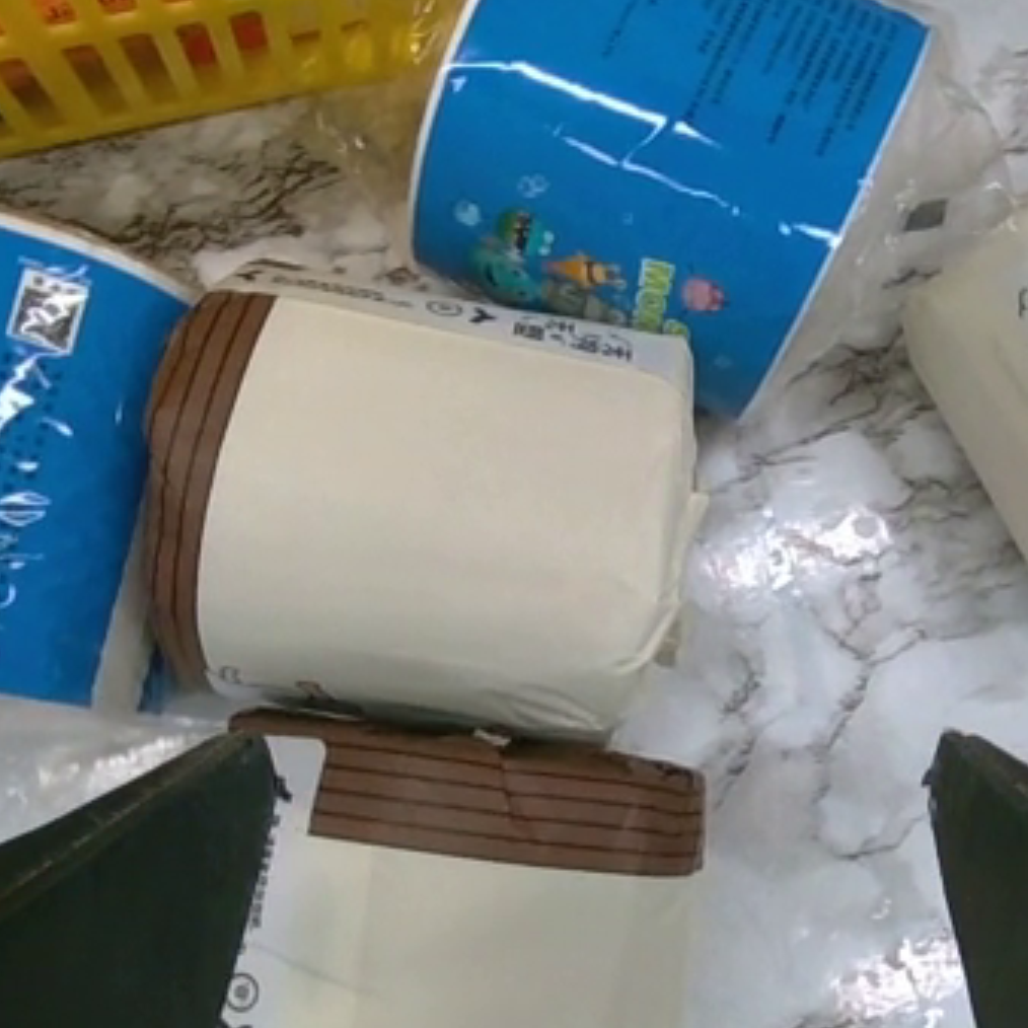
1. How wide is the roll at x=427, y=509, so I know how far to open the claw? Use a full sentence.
A gripper closing on the roll at x=427, y=509 needs an opening of about 110 mm.
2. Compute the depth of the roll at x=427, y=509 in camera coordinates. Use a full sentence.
In camera coordinates, the roll at x=427, y=509 has a depth of 248 mm.
